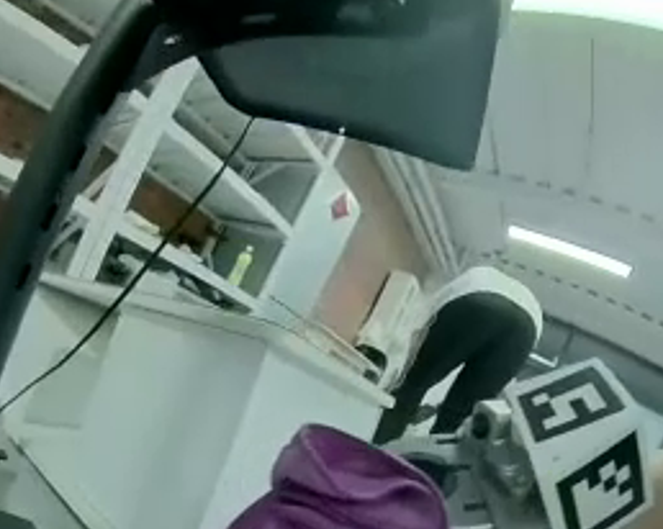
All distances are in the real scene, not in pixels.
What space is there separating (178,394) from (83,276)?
3.389 ft

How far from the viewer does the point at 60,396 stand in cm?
66.0

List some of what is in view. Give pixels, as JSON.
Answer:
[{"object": "cloth", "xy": [332, 509]}]

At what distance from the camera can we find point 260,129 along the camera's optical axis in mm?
2109

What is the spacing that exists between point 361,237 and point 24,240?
12.599 ft

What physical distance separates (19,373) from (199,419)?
66.1 cm

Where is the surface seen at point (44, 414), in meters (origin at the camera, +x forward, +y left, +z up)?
(0.634, 0.607, -0.297)

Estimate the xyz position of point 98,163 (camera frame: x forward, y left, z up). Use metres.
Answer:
(1.756, 1.090, 0.574)

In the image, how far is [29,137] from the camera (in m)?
1.489

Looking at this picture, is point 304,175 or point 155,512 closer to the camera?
point 155,512

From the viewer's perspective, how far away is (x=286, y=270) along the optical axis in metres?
2.234

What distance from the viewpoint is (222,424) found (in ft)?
1.304

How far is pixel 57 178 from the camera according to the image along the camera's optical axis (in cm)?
25.1

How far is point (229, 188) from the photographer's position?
1785 mm

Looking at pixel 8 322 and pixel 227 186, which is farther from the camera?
pixel 227 186

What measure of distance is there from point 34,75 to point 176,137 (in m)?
0.587

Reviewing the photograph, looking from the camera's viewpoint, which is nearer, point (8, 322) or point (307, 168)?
point (8, 322)

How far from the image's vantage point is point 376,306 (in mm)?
4834
